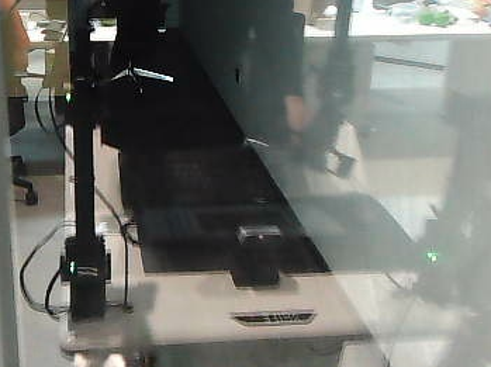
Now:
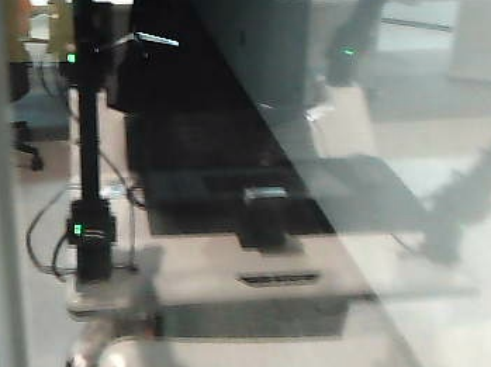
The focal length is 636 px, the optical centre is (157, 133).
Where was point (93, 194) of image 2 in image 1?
[87, 231]
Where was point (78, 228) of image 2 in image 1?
[71, 265]
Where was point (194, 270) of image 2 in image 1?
[188, 309]
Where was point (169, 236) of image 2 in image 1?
[163, 274]
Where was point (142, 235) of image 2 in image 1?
[136, 273]
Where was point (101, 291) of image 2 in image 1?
[95, 330]
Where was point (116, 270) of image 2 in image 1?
[109, 308]
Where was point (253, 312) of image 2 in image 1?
[248, 353]
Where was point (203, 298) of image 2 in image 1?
[197, 338]
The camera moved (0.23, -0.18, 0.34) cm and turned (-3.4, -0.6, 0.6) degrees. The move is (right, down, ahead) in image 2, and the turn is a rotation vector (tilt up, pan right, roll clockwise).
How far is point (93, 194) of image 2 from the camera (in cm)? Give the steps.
In image 1: (87, 231)
Lens distortion: small
Corrected for the turn = (87, 231) rotated by (3.4, 0.6, -0.6) degrees = (95, 193)
Shift in x = 95 − 93 = 2 px, too small to triangulate
Depth ≈ 104.5 cm
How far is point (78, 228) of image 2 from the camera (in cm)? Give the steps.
In image 1: (71, 265)
Lens distortion: small
Corrected for the turn = (71, 265) rotated by (3.4, 0.6, -0.6) degrees = (80, 227)
Shift in x = 80 − 78 = 2 px, too small to triangulate
Depth ≈ 105.4 cm
